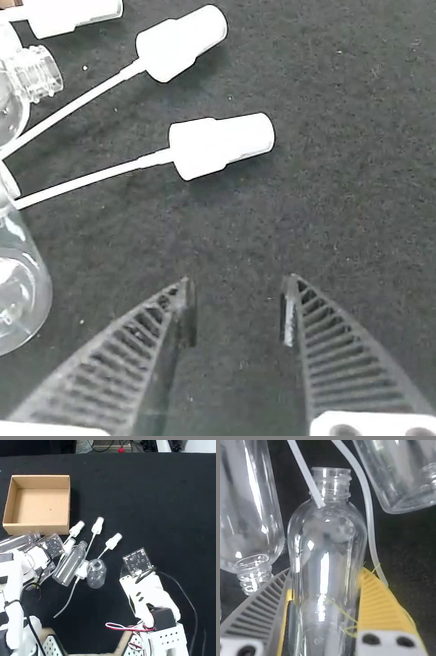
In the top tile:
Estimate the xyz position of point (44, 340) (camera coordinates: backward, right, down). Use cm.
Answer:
(-16.5, -6.1, 4.3)

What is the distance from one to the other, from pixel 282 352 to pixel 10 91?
14.2 cm

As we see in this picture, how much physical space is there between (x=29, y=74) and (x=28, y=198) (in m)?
0.048

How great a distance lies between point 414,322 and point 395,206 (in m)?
0.051

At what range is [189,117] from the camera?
207 mm

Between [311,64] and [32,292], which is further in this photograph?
[311,64]

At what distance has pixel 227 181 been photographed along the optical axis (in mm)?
199

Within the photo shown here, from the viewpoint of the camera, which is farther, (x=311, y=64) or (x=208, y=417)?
(x=311, y=64)

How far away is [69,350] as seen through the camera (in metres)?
0.165

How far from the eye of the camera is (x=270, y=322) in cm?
17.9

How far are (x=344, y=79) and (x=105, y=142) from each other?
0.399 feet

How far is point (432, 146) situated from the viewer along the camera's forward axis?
0.732 feet

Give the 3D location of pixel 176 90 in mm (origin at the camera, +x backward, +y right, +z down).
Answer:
(-211, -19, -58)

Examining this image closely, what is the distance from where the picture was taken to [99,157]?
193 mm

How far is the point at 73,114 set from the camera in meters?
0.198

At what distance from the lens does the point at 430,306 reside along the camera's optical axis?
0.192 meters

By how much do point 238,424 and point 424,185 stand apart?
135mm

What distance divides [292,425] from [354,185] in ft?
0.342

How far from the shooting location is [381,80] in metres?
0.234

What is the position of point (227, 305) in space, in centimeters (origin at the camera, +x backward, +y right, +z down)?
(-17.9, 0.4, 3.4)
